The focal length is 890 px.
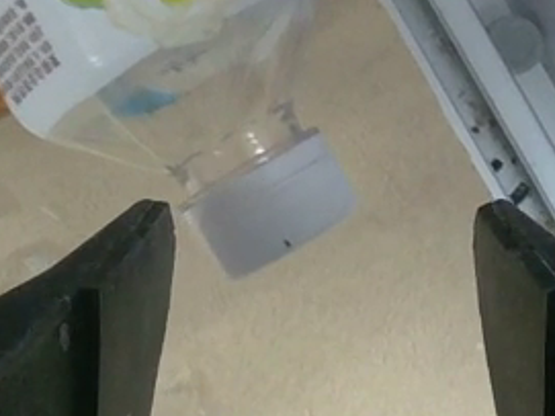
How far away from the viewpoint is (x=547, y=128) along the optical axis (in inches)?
9.81

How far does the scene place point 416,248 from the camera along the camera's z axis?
0.761ft

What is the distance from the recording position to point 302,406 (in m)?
0.232

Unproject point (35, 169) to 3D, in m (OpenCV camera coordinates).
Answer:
(-0.061, -0.010, 0.229)

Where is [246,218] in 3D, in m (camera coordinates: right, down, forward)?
(-0.005, 0.001, 0.157)

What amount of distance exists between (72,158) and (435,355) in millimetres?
106

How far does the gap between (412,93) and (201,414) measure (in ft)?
0.323

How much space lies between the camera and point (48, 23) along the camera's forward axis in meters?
0.144

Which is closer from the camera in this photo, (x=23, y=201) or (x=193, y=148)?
(x=193, y=148)

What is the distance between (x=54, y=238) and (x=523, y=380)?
147 mm

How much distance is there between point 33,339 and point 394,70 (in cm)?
15.7

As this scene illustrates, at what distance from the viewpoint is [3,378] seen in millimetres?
81

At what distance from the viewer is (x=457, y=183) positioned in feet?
0.762

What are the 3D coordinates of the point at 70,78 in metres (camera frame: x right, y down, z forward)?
(-0.034, -0.021, 0.146)

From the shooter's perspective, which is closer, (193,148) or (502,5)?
(193,148)

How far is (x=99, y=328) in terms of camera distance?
101 millimetres

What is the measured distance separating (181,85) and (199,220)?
0.025 metres

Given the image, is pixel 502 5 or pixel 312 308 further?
pixel 502 5

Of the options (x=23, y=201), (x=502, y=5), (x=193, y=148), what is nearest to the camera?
(x=193, y=148)

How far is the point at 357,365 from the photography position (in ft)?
0.762

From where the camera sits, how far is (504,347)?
11.9cm

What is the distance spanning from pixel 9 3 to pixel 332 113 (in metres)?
0.102

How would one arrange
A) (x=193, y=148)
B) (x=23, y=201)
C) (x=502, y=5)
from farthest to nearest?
(x=502, y=5)
(x=23, y=201)
(x=193, y=148)
